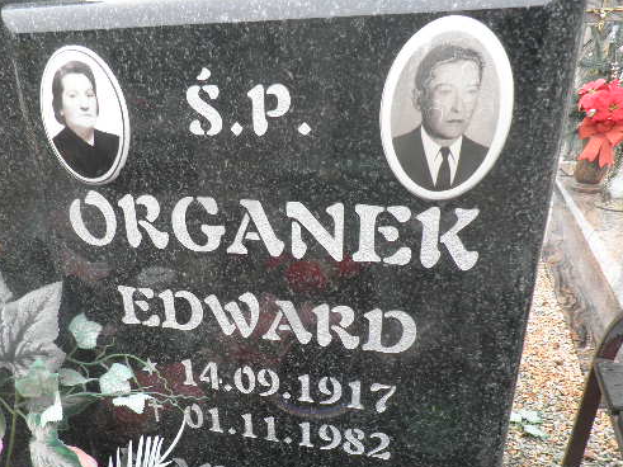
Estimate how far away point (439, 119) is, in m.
0.525
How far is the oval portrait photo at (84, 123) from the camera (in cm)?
63.6
